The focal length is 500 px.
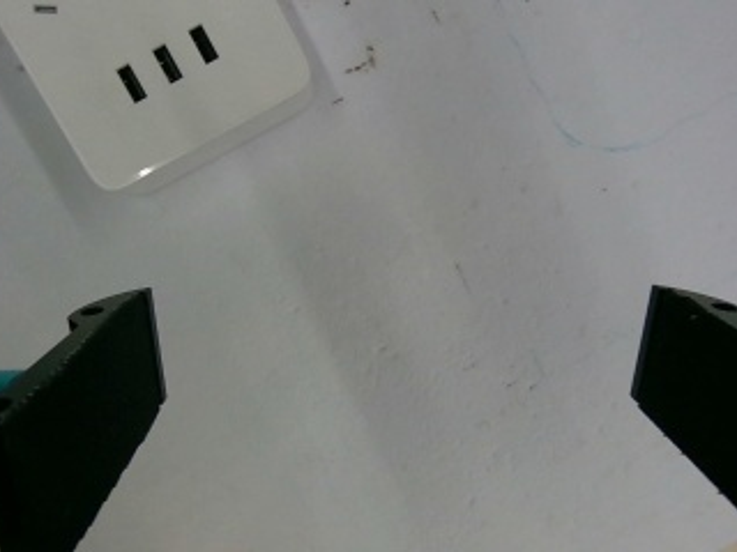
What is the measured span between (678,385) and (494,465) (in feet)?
0.51

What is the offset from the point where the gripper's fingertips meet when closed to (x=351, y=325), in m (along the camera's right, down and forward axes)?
(-0.010, 0.015, 0.100)

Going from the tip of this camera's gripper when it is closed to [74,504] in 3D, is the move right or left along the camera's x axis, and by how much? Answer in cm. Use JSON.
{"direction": "left", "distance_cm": 4.6}

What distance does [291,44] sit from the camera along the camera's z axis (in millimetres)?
169

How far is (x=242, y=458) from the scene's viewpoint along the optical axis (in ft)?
0.71

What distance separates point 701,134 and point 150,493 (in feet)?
0.93

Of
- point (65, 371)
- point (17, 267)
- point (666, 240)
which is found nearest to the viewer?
point (65, 371)

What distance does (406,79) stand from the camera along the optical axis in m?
0.20

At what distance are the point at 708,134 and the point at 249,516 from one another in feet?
0.84

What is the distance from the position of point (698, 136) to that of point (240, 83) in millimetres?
189

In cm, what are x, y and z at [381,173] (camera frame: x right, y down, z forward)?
(0.5, -4.2, 20.6)

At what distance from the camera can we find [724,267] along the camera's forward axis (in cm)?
22.6

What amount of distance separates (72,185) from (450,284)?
0.524 feet

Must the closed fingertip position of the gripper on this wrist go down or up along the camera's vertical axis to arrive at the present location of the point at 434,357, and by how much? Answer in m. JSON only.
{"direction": "down", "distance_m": 0.029}

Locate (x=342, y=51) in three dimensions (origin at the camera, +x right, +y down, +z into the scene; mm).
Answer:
(-11, -89, 198)

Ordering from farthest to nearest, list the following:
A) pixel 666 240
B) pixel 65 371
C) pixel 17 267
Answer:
pixel 666 240
pixel 17 267
pixel 65 371

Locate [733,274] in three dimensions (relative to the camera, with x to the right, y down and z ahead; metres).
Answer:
(0.160, 0.000, 0.226)

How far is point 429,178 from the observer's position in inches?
8.20

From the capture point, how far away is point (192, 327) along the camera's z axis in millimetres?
206

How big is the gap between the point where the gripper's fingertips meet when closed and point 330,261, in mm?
98

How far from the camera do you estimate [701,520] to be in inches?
9.48

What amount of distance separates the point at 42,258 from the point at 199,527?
13.4 cm

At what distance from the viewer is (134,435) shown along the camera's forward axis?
89 mm

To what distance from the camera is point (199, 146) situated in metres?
0.17

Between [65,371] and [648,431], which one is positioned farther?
[648,431]

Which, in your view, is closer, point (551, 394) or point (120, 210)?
point (120, 210)

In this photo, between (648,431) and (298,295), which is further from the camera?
(648,431)
